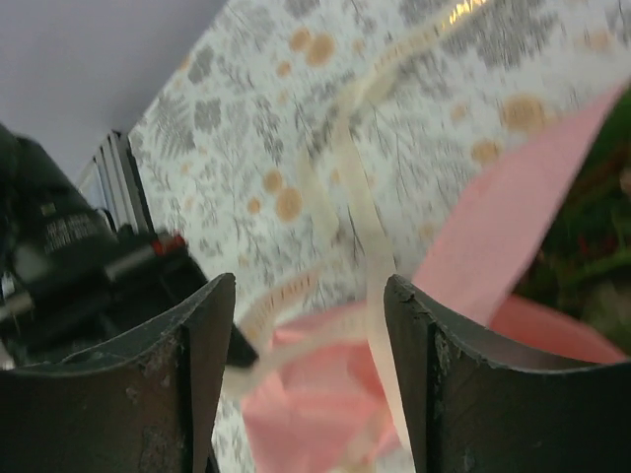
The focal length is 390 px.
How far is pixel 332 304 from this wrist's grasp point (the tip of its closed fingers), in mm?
238

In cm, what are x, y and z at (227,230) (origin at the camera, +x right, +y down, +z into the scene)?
(-11.0, -1.0, 49.1)

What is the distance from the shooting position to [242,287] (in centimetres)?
46.0

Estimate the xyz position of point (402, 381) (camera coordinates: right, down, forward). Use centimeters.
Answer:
(2.8, 4.5, 12.0)

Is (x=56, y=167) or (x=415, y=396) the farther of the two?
(x=56, y=167)

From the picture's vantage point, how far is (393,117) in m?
0.372

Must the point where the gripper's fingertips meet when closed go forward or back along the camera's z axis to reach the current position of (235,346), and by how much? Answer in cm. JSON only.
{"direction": "forward", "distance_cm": 8.6}

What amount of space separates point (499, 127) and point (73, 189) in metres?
0.316

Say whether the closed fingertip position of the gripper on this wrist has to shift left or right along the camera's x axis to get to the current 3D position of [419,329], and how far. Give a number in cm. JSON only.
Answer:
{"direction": "right", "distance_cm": 3.0}

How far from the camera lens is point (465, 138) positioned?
1.076ft

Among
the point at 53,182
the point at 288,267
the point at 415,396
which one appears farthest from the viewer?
the point at 288,267

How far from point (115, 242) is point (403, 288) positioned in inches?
6.78

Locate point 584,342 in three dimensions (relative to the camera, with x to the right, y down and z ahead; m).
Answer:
(0.133, 0.051, 0.188)

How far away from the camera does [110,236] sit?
22.9 centimetres

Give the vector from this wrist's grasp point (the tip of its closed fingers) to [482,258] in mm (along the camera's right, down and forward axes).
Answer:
(86, -7, 41)

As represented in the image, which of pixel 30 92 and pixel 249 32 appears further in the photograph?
pixel 30 92

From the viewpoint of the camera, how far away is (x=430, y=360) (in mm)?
92

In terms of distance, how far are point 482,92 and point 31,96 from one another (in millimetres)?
675

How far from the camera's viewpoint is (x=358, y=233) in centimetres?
37.7

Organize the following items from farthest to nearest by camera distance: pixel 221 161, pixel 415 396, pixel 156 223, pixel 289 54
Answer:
pixel 156 223 > pixel 221 161 > pixel 289 54 > pixel 415 396

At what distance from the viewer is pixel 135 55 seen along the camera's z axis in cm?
63.3

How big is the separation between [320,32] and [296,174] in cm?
17.1

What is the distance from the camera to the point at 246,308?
45.0cm

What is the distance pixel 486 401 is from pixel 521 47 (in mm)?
338

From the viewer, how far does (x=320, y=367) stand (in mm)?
311

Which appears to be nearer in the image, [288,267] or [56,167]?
[56,167]

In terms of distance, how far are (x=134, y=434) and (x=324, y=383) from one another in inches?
10.04
